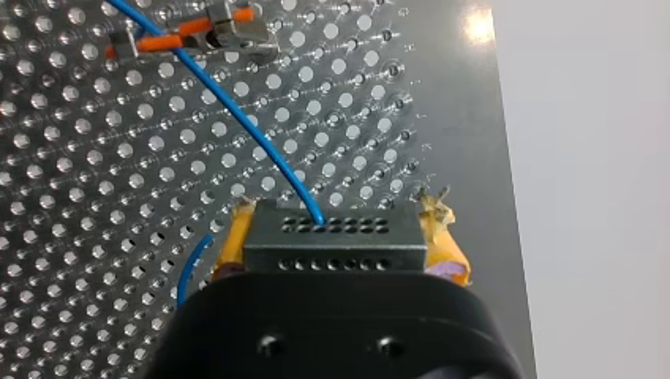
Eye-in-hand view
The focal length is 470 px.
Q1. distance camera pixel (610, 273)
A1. ~33.8 centimetres

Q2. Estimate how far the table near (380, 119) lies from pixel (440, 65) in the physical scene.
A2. ~4.8 centimetres

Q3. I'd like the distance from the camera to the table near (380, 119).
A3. ~29.4 centimetres

